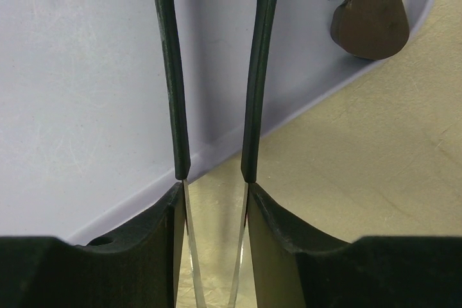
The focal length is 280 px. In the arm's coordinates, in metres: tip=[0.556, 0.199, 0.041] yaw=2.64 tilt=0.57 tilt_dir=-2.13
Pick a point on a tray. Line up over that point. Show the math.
Tray: pixel (39, 96)
Where the gripper would land: (215, 172)
Gap right in the picture ≈ -0.092 m
Gap up in the picture ≈ 0.048 m
Picture right, in the arm's axes = (cos(yaw), sin(yaw)) = (cos(2.64), sin(2.64)) = (-0.877, 0.481)
Picture up, in the arm's axes = (-sin(yaw), cos(yaw)) = (-0.481, -0.877)
Move = gap right × picture right + gap up × picture up = -0.092 × (-0.877, 0.481) + 0.048 × (-0.481, -0.877) = (0.058, -0.086) m
New position = tip + move = (0.556, 0.199) + (0.058, -0.086) = (0.614, 0.113) m
Length of the move = √(0.058² + (-0.086)²) = 0.104 m
Already lined up (within 0.02 m)? 0.104 ≥ 0.02, so no
